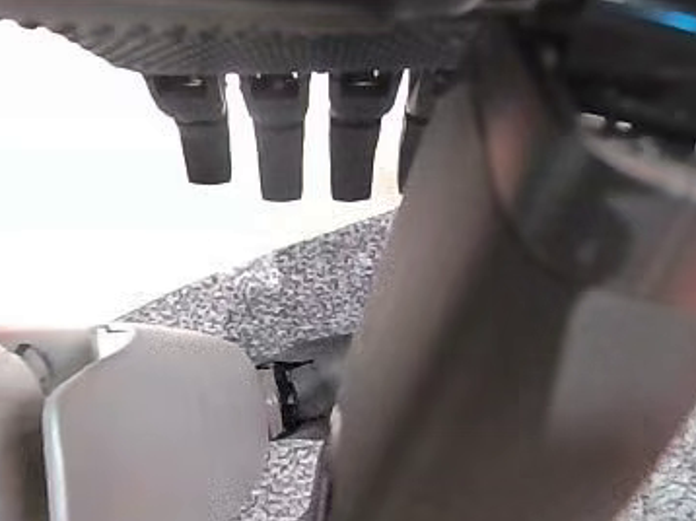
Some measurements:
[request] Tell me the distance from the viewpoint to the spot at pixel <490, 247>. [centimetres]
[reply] 6 centimetres
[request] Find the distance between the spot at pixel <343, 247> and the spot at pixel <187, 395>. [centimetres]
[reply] 31 centimetres
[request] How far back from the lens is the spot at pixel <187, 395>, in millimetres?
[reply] 163 millimetres
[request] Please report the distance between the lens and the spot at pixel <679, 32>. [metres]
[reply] 0.06 metres
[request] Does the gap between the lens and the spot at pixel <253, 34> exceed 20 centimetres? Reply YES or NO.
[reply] NO
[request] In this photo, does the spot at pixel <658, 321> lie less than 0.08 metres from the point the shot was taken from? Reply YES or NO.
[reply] YES
